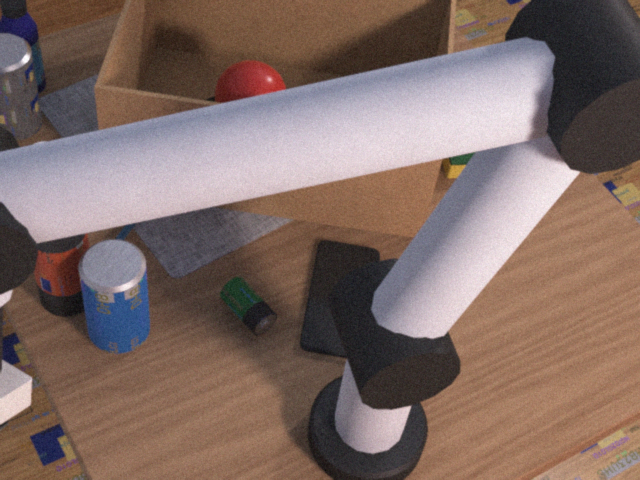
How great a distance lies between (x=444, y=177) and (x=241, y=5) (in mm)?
337

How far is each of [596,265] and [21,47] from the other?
2.368 ft

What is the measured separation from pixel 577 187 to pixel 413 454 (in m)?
0.462

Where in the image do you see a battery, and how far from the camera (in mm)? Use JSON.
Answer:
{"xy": [248, 305], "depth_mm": 1138}

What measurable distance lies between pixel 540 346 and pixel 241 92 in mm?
440

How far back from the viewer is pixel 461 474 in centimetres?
107.4

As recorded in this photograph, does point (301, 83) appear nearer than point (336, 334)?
No

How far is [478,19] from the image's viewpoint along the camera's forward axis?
2.680 meters

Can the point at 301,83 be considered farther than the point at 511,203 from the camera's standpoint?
Yes

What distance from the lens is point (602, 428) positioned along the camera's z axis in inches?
44.16

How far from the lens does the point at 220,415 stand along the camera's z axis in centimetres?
109.0

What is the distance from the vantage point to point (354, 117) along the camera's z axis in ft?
2.311

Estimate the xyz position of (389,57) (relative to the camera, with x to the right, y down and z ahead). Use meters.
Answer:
(0.091, -0.238, 1.374)

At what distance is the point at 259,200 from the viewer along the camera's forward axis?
123.5 cm

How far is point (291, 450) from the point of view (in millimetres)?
1073

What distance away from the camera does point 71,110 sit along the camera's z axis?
132.9cm

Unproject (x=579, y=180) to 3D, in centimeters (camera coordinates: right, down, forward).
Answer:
(32.9, -7.6, 133.8)

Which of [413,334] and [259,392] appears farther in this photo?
[259,392]
